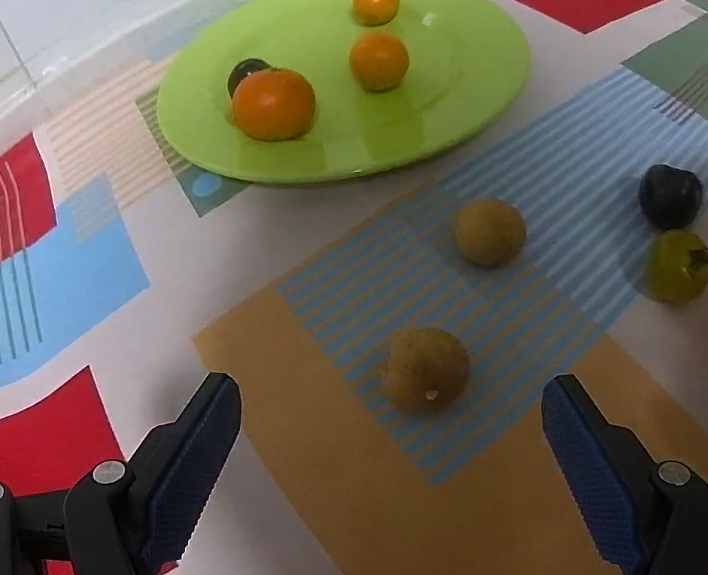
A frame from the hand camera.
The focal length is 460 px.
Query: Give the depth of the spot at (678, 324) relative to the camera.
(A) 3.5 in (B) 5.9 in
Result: B
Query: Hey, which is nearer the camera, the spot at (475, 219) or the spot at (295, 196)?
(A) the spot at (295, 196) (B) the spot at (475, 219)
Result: B
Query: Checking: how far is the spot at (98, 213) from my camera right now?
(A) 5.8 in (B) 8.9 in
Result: B
